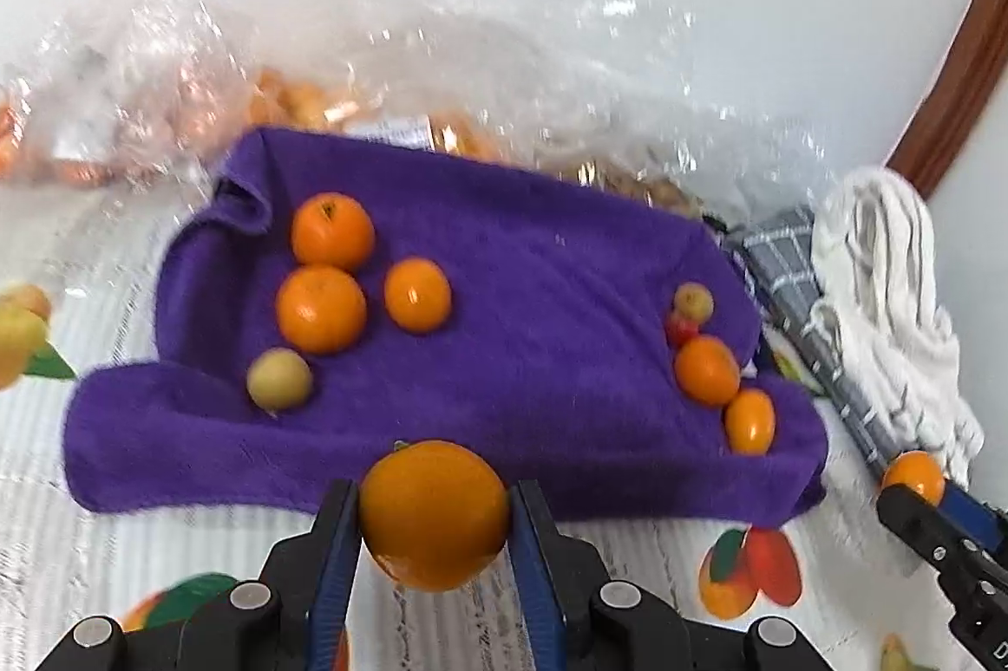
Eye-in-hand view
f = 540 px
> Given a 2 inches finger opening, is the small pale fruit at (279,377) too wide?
no
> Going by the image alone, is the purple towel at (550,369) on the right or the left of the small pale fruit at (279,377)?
right
